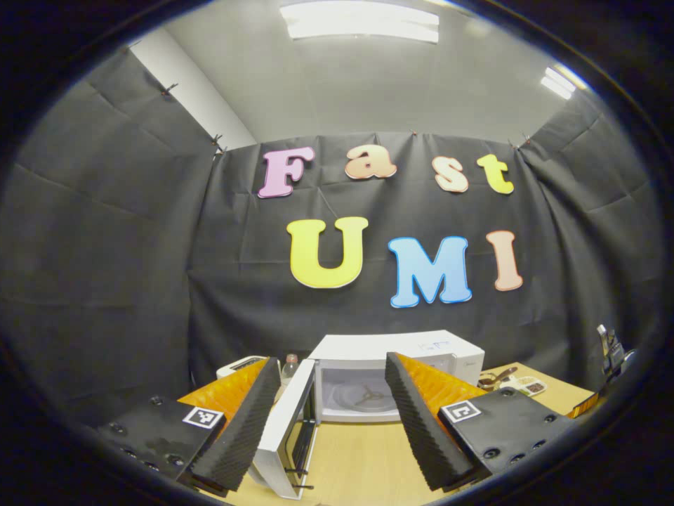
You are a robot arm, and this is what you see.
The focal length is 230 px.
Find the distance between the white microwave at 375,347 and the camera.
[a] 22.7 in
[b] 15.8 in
a
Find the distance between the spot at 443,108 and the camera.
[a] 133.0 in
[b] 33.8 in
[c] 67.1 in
c
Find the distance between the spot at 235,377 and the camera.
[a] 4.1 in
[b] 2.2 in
a
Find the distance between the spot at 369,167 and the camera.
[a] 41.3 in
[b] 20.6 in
a
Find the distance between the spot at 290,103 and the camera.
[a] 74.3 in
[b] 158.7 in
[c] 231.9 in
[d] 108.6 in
a
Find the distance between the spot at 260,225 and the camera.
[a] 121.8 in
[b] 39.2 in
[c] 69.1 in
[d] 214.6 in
b
